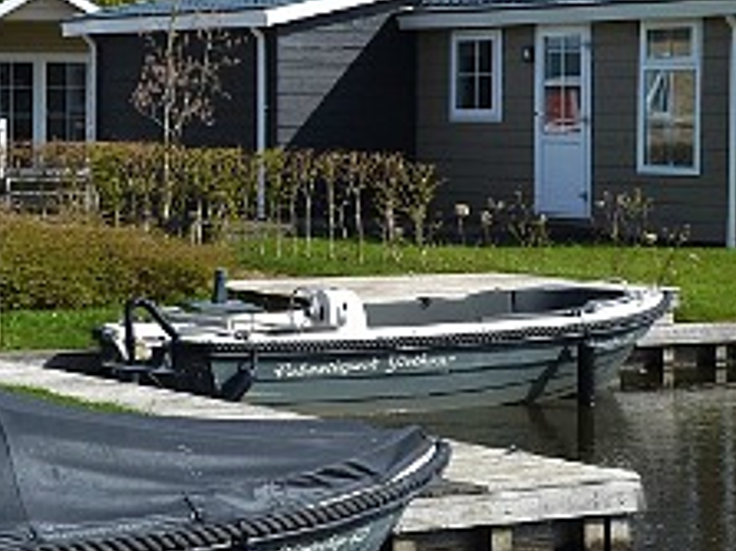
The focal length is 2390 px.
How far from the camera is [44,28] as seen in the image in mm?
33191

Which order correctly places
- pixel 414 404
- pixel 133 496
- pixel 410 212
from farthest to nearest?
pixel 410 212 → pixel 414 404 → pixel 133 496

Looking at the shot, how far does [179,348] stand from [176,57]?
43.5ft

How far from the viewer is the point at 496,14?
26.7 meters

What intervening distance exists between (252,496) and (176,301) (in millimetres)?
9435

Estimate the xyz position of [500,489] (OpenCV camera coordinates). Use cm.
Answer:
(64, 106, 1195)

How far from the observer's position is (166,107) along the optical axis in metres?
26.6

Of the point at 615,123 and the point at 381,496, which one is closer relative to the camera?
the point at 381,496

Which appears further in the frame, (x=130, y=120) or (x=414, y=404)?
(x=130, y=120)

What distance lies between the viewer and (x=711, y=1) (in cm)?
2392

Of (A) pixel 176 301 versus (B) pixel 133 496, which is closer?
(B) pixel 133 496

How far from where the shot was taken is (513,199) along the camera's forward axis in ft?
88.7

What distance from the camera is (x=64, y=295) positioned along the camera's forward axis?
18.8 meters

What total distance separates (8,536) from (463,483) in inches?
143

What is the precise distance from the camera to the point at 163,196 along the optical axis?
73.5 ft

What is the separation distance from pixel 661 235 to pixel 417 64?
15.9 ft

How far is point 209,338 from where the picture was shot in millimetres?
15225

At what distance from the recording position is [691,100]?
80.7 ft

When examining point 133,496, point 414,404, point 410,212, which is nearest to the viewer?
point 133,496

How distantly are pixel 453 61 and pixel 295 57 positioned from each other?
1873 mm

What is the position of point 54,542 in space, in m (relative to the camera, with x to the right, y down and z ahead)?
(-1.17, 1.00, 8.94)

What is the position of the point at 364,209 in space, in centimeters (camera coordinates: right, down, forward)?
(-4, -75, 2741)

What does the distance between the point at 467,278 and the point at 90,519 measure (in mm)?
11751
